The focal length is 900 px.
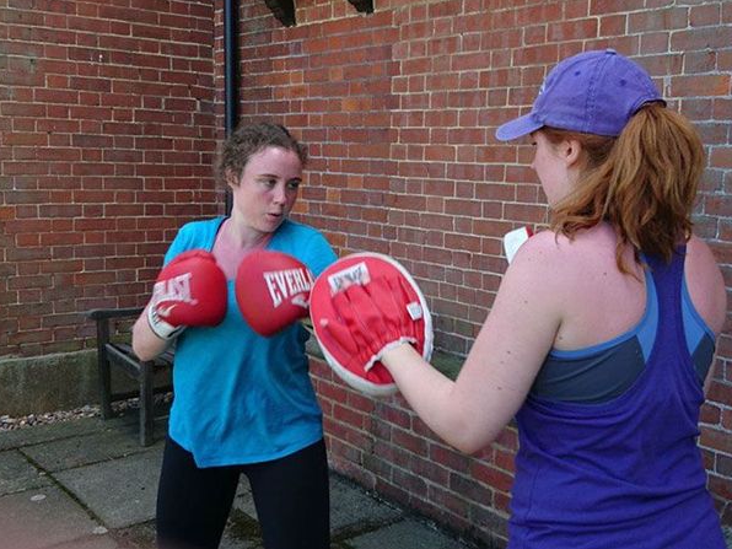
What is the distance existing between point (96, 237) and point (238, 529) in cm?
241

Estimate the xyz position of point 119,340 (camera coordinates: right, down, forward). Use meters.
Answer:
(-1.59, 0.43, 5.83)

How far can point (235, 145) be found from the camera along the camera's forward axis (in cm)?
265

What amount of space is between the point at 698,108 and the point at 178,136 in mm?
3766

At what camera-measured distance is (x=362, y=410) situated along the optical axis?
442 centimetres

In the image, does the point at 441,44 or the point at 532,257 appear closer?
the point at 532,257

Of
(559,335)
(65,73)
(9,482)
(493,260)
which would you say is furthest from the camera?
(65,73)

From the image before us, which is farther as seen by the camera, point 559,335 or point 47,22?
point 47,22

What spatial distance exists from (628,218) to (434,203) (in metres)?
2.51

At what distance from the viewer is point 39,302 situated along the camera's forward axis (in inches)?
217

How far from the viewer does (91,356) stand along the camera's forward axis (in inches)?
225

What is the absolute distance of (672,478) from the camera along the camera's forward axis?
1.59m

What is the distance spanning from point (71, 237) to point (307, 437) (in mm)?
3481

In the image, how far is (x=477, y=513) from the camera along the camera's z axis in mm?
3800

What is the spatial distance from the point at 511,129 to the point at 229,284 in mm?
1155

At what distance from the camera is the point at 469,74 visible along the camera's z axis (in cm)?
374

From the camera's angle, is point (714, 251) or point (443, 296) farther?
point (443, 296)

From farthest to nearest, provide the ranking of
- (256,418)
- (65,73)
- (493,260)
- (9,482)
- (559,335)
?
1. (65,73)
2. (9,482)
3. (493,260)
4. (256,418)
5. (559,335)

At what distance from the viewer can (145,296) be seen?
5.89 metres

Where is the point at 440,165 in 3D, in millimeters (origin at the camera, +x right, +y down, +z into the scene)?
(326, -480, 3936)

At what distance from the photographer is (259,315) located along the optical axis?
2409 millimetres

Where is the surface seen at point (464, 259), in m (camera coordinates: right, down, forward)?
(0.42, -0.06, 3.84)

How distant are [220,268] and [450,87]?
5.59ft
